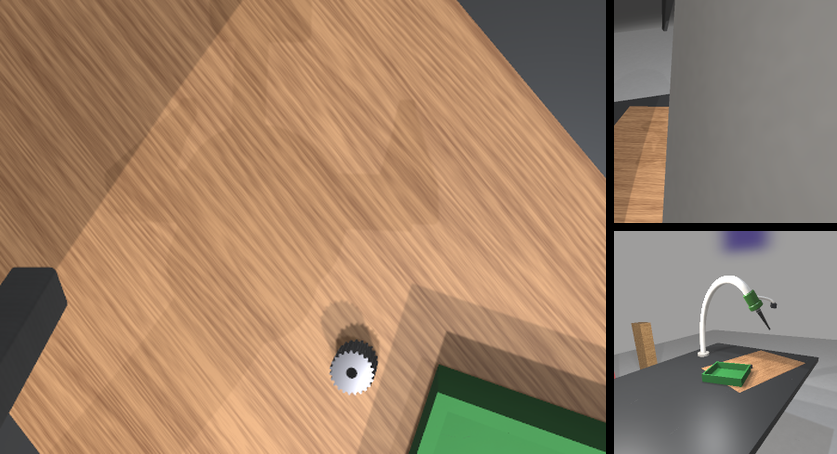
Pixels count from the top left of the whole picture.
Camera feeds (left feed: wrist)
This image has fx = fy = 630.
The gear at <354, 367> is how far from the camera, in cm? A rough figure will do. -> About 34 cm.
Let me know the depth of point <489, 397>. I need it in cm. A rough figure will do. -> About 32 cm.
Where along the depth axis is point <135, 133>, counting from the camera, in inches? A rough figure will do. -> About 15 in.
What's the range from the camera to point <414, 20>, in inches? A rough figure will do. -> About 13 in.
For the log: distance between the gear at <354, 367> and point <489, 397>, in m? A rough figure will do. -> About 0.07 m.
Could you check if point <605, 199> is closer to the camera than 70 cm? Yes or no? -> Yes.
